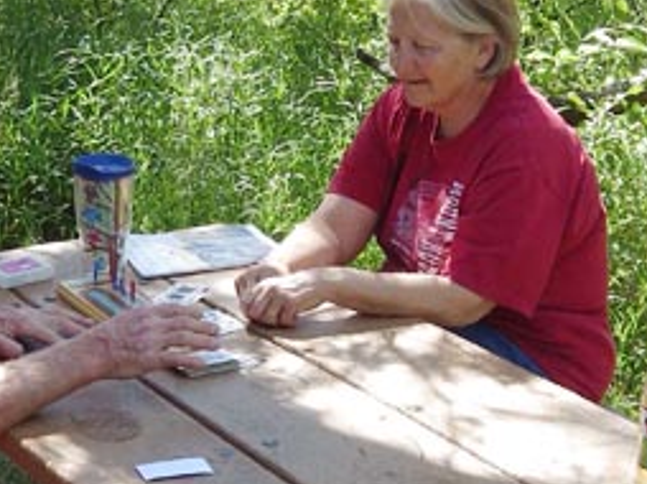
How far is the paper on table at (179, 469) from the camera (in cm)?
235.5
